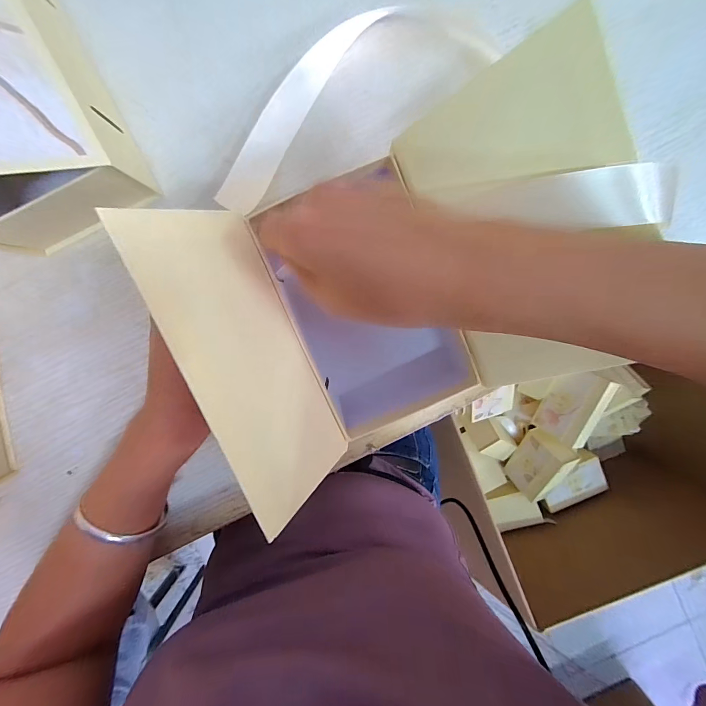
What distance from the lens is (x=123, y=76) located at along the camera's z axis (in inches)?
9.35

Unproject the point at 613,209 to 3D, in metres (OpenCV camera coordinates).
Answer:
(0.126, -0.069, 0.167)

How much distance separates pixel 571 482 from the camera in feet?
2.889

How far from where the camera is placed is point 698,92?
0.256m

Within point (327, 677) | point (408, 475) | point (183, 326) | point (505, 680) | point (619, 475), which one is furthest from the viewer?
point (619, 475)

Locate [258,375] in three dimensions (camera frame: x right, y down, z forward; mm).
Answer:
(-51, 12, 184)

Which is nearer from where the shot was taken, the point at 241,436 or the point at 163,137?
the point at 241,436

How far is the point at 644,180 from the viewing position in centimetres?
16.4

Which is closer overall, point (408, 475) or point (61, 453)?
point (61, 453)

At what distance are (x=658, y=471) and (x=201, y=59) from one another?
1161mm

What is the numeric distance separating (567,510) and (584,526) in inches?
2.40

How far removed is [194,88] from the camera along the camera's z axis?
243mm

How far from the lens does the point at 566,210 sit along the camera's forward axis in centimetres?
17.7

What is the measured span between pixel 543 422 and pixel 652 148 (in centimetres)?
65.7

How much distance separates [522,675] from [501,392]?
61.3cm

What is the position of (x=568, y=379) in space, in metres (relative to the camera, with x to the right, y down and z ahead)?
(0.472, 0.058, 0.756)

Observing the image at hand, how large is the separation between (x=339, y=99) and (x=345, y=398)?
0.720 ft

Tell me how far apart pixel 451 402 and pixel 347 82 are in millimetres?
251

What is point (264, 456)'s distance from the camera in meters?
0.172

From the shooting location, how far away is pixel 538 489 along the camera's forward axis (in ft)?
2.645

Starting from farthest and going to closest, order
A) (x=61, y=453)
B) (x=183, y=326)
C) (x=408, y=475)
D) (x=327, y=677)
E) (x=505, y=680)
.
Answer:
1. (x=408, y=475)
2. (x=61, y=453)
3. (x=505, y=680)
4. (x=327, y=677)
5. (x=183, y=326)

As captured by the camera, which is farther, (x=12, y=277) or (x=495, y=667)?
(x=12, y=277)

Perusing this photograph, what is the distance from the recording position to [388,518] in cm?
32.0
